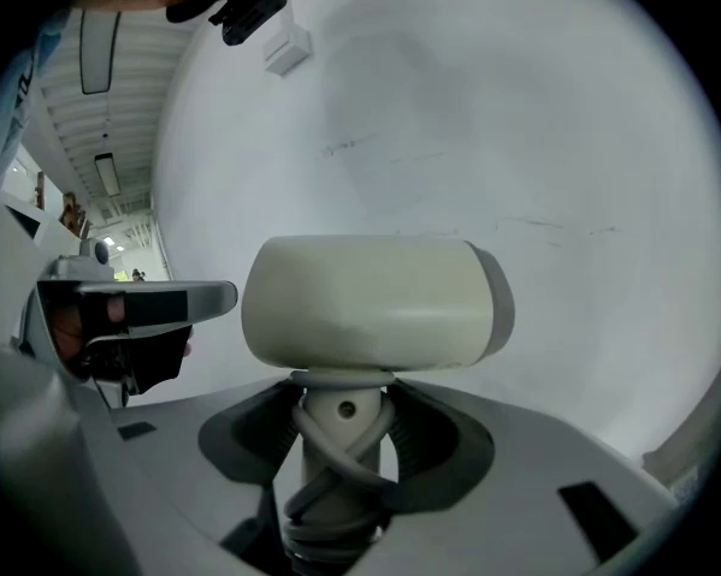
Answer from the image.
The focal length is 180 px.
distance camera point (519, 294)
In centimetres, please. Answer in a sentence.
The z-distance from the camera to point (519, 294) is 19.7 centimetres.

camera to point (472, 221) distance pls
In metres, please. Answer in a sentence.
The range from the camera to point (472, 221) is 0.199 metres.

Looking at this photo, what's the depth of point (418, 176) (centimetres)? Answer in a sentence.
The camera sees point (418, 176) at a depth of 20.9 centimetres.

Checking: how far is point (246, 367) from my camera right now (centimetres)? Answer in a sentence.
Point (246, 367) appears at a camera distance of 42.8 centimetres.

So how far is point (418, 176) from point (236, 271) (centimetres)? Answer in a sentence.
As the crow flies, point (418, 176) to point (236, 271) is 60.9 centimetres.

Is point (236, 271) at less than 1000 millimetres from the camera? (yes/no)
Yes.

